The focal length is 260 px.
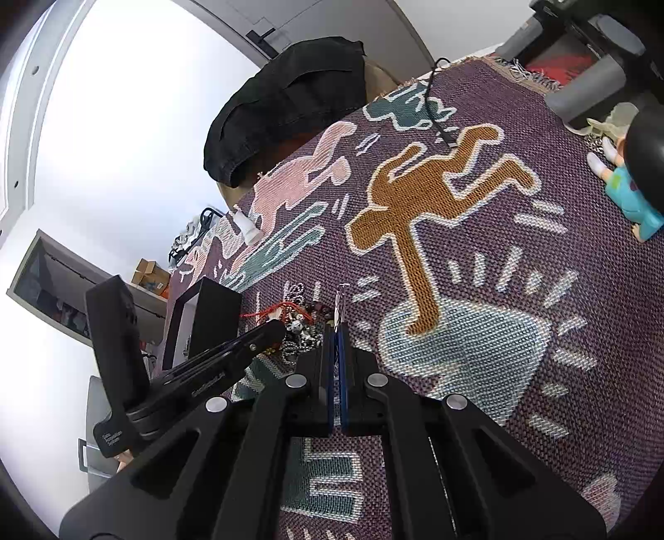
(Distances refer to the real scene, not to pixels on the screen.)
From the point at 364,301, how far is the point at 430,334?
0.061m

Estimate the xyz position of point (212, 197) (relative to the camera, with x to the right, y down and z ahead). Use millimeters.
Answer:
(-930, -536, 1774)

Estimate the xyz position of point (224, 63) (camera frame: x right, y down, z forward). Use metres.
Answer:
(-0.634, -1.183, 1.038)

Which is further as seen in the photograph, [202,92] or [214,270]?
[202,92]

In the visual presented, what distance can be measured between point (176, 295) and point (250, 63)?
4.487ft

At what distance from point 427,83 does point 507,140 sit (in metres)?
0.172

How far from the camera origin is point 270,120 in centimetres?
51.3

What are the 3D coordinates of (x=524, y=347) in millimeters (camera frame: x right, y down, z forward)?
(109, 46, 110)

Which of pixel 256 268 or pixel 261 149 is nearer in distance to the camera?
pixel 256 268

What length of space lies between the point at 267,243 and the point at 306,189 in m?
0.093

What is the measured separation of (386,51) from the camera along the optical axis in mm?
1107

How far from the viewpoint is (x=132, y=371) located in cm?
11.0

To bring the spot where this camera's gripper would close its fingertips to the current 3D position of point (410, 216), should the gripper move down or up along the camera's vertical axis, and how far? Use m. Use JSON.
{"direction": "up", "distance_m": 0.079}

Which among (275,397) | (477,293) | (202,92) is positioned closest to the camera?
(275,397)

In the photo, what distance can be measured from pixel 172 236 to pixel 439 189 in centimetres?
237.2

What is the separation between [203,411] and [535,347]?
160 mm

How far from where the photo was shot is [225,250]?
436 millimetres

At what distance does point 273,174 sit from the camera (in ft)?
1.290

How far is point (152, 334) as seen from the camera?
2.643 meters

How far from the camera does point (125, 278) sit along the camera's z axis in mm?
2250

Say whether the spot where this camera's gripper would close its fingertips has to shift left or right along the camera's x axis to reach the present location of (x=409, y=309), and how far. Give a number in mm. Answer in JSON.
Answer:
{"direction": "right", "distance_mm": 53}

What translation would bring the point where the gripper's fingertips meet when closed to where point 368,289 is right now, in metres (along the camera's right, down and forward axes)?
(0.028, -0.018, 0.073)

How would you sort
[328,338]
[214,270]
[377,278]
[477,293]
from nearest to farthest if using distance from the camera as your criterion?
[328,338]
[477,293]
[377,278]
[214,270]

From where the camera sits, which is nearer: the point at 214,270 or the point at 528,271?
the point at 528,271

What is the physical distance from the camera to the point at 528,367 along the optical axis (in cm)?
10.3

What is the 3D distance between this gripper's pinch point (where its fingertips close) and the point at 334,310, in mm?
79

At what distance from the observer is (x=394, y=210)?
0.220m
